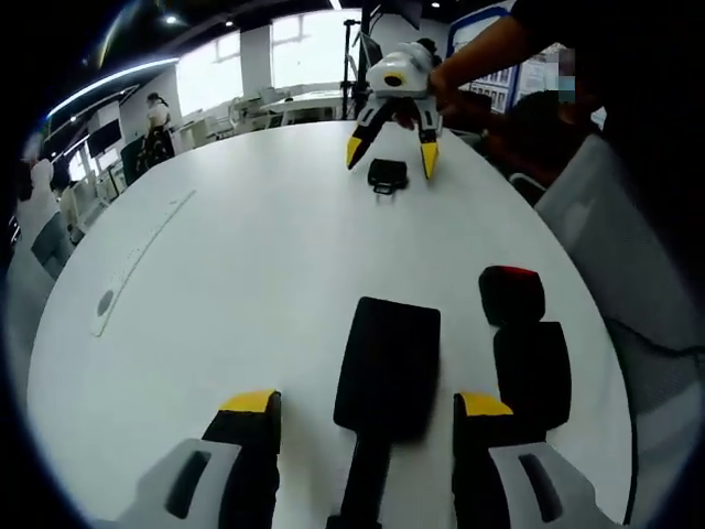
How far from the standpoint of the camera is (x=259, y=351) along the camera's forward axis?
0.147 metres

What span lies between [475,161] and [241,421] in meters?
0.529

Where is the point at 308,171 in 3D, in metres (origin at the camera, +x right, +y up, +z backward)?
(-0.088, 0.176, -0.330)

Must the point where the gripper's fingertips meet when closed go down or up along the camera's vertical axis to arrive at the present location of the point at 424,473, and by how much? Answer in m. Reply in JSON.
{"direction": "down", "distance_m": 0.050}

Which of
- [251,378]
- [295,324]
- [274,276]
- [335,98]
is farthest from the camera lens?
[335,98]

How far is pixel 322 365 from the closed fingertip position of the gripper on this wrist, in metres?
0.041

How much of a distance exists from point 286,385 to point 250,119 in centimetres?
436.9

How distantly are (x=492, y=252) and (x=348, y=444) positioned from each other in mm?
215

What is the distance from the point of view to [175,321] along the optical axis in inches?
6.15

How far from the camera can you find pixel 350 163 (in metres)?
0.297

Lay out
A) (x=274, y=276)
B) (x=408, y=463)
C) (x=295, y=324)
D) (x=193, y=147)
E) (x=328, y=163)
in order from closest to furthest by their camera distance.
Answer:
1. (x=408, y=463)
2. (x=295, y=324)
3. (x=274, y=276)
4. (x=328, y=163)
5. (x=193, y=147)

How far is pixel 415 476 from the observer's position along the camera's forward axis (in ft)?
0.317

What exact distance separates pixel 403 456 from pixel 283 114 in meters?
2.432

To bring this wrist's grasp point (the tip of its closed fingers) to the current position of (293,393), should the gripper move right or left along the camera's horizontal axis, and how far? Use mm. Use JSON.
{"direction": "left", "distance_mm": 48}

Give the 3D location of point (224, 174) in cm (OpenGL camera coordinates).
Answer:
(-27.1, 21.0, -35.5)

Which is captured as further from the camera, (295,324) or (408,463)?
(295,324)

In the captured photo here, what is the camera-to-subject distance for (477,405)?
88 mm

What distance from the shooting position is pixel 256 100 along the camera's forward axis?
108.13 inches

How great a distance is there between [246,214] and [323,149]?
0.242 m

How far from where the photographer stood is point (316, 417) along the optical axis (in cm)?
12.0

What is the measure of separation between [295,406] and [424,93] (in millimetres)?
360

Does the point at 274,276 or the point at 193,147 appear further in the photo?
the point at 193,147

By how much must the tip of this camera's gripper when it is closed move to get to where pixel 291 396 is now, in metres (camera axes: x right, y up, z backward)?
(-0.049, -0.012, -0.013)

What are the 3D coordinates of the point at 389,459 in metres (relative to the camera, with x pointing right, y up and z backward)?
(0.014, -0.097, -0.102)

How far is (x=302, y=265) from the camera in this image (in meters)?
0.198

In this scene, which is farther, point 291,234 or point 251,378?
point 291,234

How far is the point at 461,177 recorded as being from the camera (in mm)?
330
